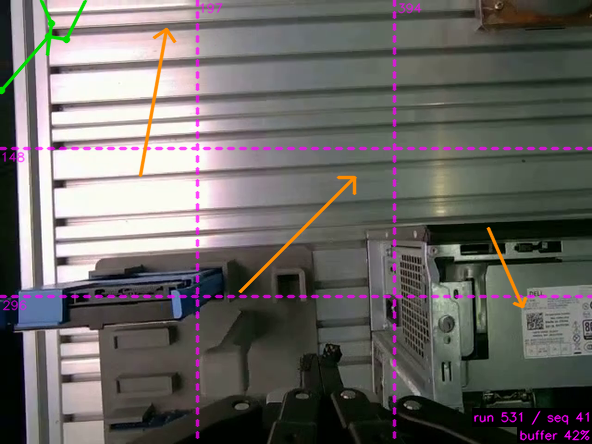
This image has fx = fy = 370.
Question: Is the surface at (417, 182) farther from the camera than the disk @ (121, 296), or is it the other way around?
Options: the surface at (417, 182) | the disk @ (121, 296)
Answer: the surface at (417, 182)

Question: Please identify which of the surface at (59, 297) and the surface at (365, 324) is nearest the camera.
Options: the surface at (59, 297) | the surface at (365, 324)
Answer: the surface at (59, 297)

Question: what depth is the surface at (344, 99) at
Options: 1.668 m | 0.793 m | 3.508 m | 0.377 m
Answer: 0.377 m

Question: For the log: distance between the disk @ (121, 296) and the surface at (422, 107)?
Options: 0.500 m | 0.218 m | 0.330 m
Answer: 0.330 m

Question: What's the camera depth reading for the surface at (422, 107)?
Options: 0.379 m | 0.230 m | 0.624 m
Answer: 0.379 m

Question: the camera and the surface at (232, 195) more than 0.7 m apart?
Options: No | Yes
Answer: No

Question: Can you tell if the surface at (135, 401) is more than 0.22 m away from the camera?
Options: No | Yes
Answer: Yes

